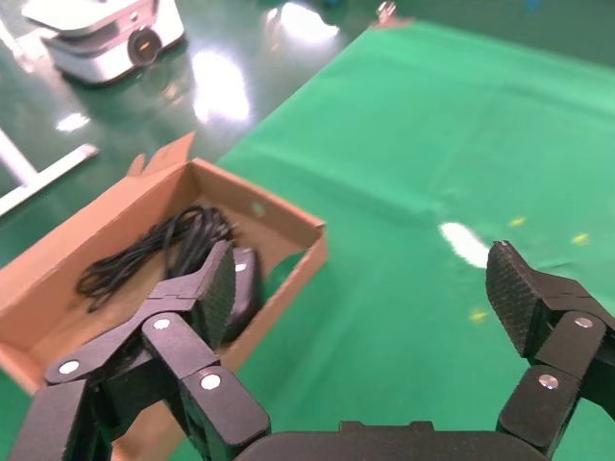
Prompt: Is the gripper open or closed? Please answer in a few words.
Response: The gripper is open.

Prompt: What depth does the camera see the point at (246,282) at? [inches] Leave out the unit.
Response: 15.0

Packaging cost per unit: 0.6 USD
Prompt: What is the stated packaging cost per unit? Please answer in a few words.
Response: 0.6 USD per unit

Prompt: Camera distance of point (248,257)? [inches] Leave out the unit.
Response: 15.6

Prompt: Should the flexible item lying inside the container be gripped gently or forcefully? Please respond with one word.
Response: Gently

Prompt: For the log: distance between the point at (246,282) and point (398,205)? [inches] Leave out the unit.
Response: 7.4

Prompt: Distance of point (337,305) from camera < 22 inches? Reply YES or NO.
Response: YES

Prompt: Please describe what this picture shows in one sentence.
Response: A black gripper is positioned above a green surface, beside an open cardboard box that holds a bundled black cable and a dark object, with a white and grey device visible in the background.

